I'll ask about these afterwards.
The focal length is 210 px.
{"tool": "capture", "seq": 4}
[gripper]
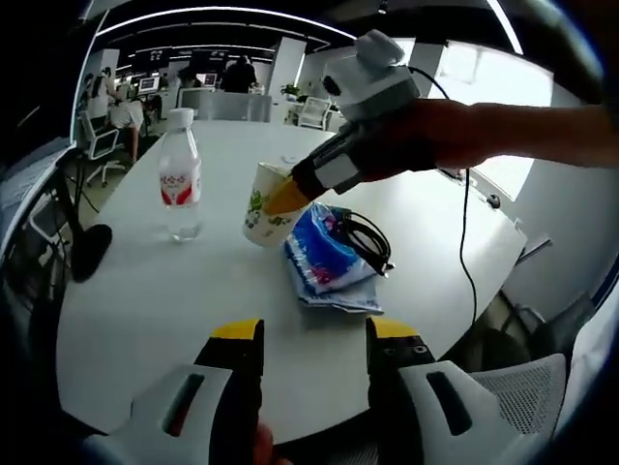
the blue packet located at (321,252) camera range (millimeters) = 259
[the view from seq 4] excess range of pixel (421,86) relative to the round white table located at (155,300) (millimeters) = 2061
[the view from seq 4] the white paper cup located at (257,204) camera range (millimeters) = 202
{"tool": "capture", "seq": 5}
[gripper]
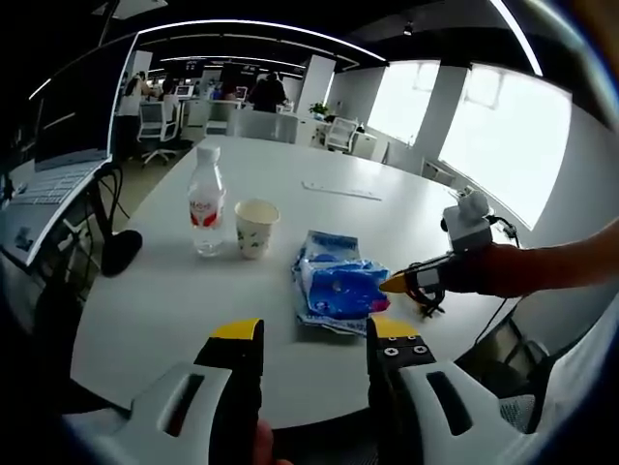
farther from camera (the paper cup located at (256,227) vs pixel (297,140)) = pixel (297,140)
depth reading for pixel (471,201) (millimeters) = 203
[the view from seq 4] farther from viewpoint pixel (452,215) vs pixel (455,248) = pixel (452,215)
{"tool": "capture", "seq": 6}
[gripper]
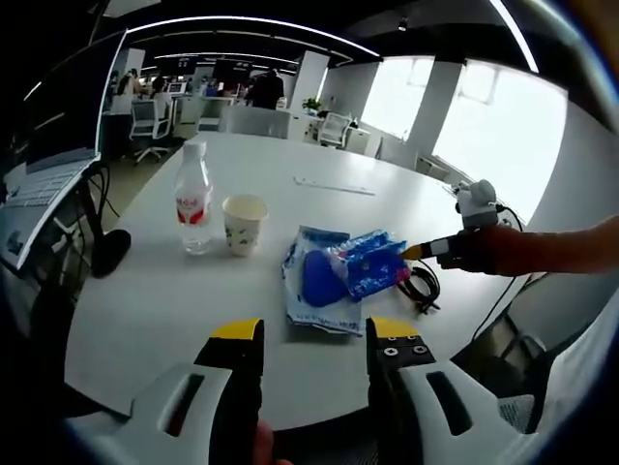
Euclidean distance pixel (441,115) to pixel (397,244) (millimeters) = 3200
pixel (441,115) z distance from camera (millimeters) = 2305
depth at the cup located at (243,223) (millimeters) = 273
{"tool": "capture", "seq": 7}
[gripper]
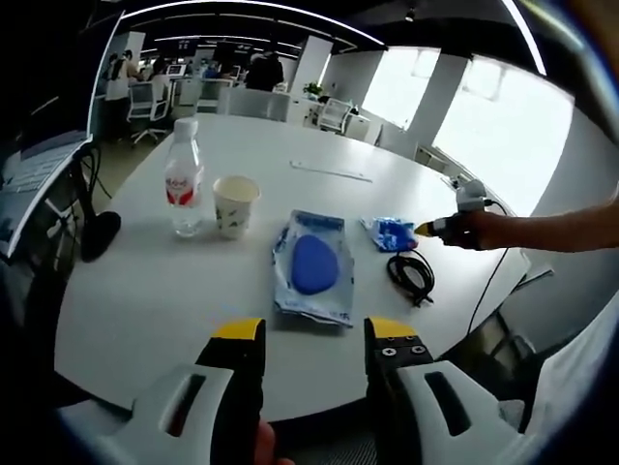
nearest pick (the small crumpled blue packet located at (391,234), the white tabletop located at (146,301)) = white tabletop
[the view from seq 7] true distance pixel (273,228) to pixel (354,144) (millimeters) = 918
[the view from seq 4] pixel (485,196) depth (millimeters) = 1406
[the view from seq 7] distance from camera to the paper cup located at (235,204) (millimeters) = 256
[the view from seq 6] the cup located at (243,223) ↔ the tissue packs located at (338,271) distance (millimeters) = 163
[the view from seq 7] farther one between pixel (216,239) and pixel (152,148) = pixel (152,148)
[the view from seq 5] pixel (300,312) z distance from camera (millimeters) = 258
